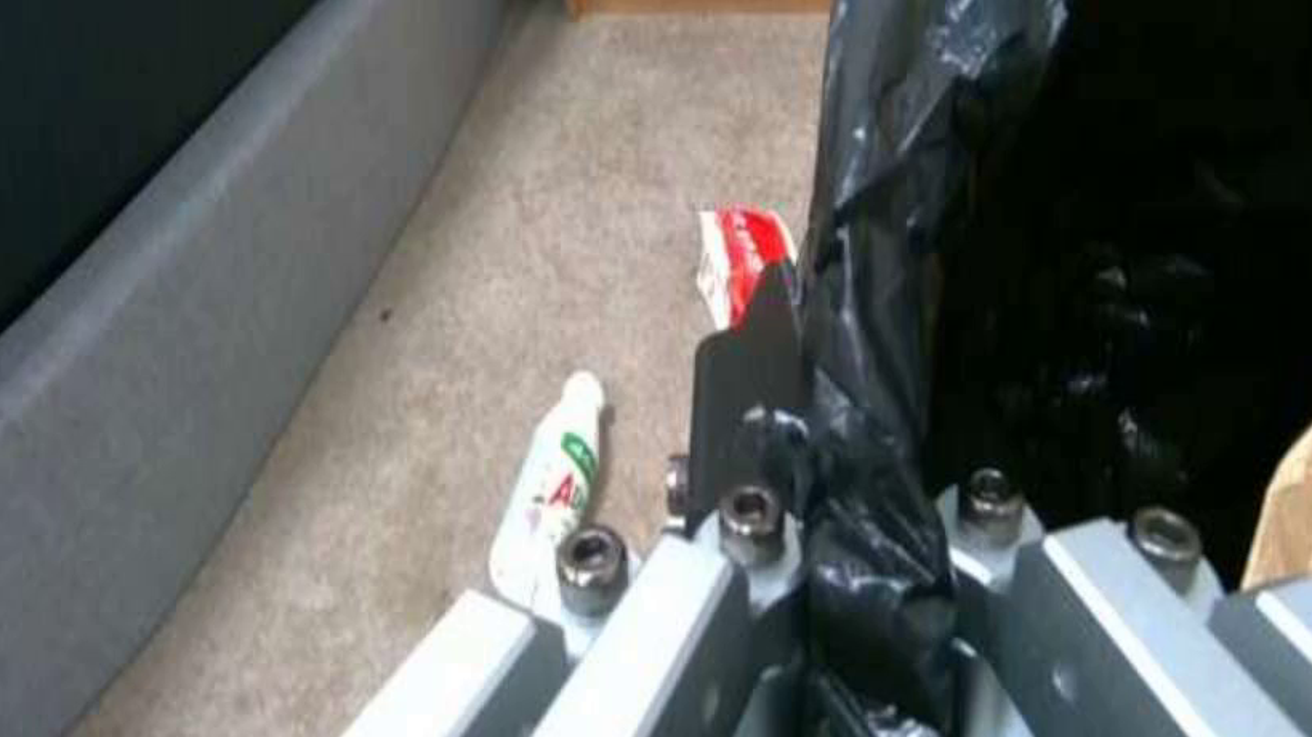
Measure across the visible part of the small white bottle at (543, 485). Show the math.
Physical size ≈ 4.8 cm
Endpoints: (518, 476), (589, 502)
Size in pixels = √((589 - 518)² + (502 - 476)²) = 76 px
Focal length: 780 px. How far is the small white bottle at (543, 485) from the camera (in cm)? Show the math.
Distance = focal length × physical size / size in pixels = 780 × 4.8 / 76 = 49.3 cm
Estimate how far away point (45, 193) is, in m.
0.44
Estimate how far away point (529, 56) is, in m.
0.94
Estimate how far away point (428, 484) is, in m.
0.58
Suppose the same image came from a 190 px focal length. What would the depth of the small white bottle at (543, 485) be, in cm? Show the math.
Distance = focal length × physical size / size in pixels = 190 × 4.8 / 76 = 12.0 cm
